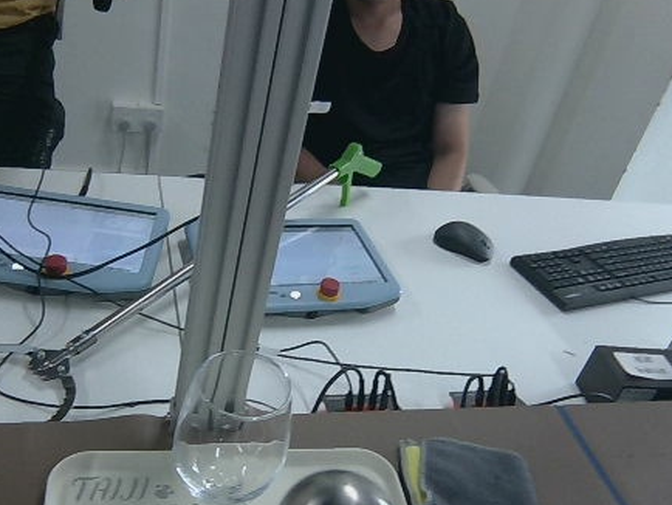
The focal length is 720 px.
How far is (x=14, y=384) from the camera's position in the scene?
79.3 cm

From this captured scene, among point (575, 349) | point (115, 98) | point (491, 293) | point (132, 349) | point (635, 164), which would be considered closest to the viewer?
point (132, 349)

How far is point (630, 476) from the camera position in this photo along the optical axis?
74.2 centimetres

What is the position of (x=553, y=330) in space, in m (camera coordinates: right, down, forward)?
(0.335, 0.122, 1.130)

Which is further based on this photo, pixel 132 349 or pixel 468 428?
pixel 132 349

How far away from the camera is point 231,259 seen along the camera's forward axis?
1.833 feet

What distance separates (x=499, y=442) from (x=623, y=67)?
1.86m

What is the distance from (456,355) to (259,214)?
0.56 meters

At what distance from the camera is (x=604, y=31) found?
234.8 centimetres

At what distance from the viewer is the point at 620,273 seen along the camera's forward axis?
129.8 cm

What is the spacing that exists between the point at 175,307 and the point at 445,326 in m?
0.40

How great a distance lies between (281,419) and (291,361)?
0.48 meters

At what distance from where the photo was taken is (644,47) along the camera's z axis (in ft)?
7.29

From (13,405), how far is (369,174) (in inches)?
30.73

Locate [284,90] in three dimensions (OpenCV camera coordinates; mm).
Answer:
(-35, -109, 495)

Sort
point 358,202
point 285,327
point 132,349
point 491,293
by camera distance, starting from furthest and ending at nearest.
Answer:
1. point 358,202
2. point 491,293
3. point 285,327
4. point 132,349

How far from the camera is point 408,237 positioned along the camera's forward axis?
50.39 inches

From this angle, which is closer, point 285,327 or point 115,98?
point 285,327

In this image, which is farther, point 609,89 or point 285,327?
point 609,89

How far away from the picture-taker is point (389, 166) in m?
1.66

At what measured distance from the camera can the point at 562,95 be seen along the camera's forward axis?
250.4 cm

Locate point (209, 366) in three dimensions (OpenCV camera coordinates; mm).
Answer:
(-81, 73, 455)

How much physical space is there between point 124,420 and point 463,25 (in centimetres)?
128.0
